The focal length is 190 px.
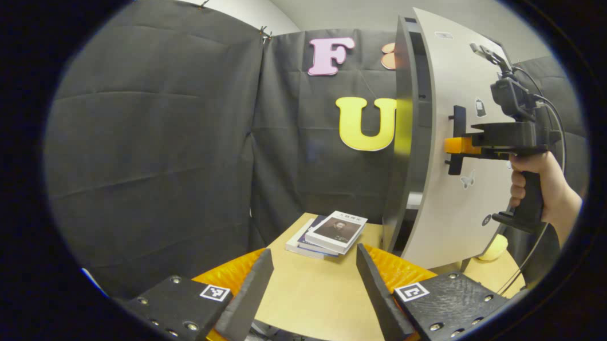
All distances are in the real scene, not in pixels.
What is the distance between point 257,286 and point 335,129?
96.8cm

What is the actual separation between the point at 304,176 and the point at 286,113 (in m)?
0.432

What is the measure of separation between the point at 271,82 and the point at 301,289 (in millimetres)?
1189

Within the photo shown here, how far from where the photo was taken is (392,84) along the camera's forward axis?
2.731ft

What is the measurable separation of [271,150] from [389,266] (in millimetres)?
1006

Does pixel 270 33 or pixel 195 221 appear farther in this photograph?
pixel 270 33

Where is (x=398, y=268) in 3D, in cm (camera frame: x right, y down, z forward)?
(6.4, 7.9, 9.8)

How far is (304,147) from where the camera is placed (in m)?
1.041

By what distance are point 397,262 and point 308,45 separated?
1.306 meters

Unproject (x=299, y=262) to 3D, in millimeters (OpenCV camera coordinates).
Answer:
(-23, 425, 654)

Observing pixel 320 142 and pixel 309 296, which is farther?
pixel 320 142

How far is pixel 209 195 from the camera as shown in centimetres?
83.9

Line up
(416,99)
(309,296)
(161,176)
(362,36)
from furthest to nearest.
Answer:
1. (362,36)
2. (161,176)
3. (309,296)
4. (416,99)

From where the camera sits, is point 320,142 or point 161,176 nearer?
point 161,176

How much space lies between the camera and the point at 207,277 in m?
0.091

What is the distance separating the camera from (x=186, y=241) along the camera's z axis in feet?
2.421

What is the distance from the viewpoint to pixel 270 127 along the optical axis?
3.356 feet

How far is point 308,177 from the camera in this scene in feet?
3.511

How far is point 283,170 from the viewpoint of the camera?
3.528 ft

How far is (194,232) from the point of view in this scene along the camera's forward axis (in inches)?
30.69

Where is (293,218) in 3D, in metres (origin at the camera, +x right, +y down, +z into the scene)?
(-0.066, 0.348, 1.135)

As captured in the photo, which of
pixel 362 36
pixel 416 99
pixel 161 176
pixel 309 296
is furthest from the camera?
pixel 362 36

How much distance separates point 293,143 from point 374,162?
0.472 m
